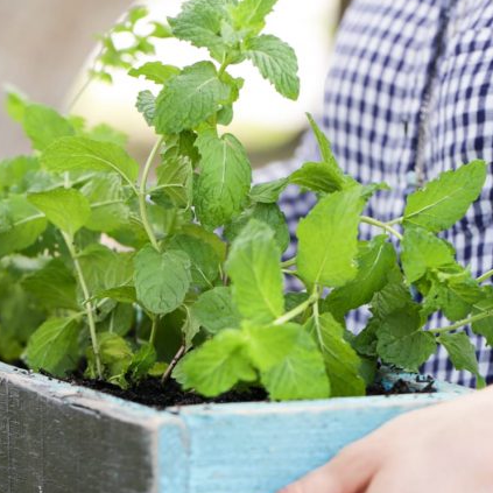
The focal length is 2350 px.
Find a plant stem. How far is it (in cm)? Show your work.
Location: (86, 303)
Edge pixels: (62, 231), (101, 377)
Apparent span = sqrt((101 - 62)^2 + (377 - 231)^2) = 151 px
Real span: about 9.0 cm
Depth = focal length * real span / apparent span = 2350 * 9.0 / 151 = 140.1 cm
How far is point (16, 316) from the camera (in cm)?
154.5
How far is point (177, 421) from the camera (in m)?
1.210
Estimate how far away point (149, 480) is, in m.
1.216
